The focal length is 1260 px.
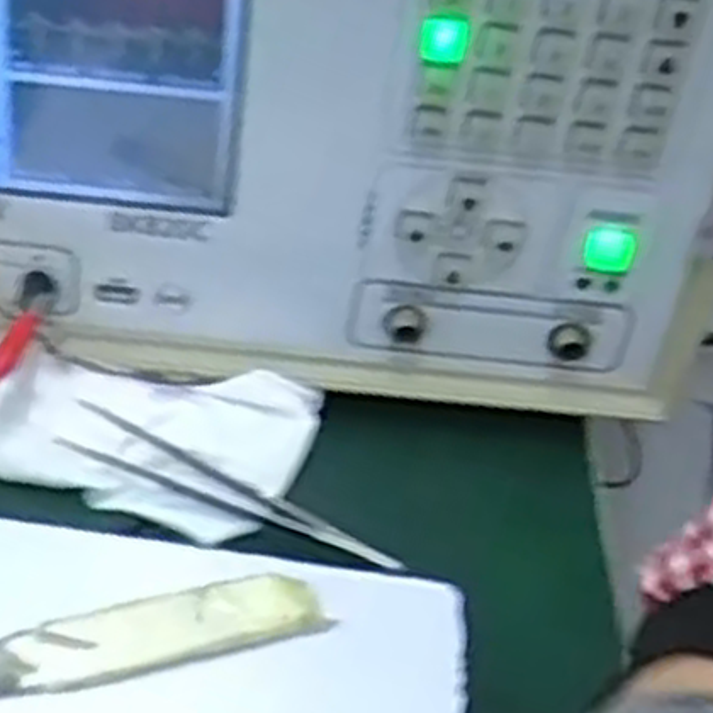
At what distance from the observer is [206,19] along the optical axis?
39.2cm

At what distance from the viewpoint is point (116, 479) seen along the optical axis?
0.427 m

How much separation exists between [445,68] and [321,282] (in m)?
0.166

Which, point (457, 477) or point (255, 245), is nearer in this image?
point (457, 477)

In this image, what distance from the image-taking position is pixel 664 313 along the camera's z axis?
1.489ft

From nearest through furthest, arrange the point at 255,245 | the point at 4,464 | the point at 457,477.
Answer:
the point at 4,464 < the point at 457,477 < the point at 255,245

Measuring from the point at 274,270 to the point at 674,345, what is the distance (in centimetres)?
17.0

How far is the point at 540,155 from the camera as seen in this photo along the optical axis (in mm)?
417

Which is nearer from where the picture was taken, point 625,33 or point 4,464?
point 625,33

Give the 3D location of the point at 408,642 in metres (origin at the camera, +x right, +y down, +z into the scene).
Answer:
(0.015, 0.086, 0.388)

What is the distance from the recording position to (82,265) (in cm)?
44.7

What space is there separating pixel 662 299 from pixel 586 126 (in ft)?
0.247

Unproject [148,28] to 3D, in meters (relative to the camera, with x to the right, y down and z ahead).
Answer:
(-0.066, -0.104, 0.394)

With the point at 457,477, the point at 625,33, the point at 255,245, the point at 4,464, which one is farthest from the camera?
the point at 255,245

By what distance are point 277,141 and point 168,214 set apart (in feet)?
0.250

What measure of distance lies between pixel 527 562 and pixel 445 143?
168 millimetres

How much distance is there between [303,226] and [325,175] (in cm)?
2.9

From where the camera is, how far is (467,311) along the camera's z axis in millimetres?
456

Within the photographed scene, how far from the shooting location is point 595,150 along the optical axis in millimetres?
416

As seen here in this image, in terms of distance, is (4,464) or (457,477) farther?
(457,477)

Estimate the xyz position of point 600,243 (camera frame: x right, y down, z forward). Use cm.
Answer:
(8.2, -3.8, 43.5)

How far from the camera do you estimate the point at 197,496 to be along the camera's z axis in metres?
0.426

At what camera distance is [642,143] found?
0.414 metres
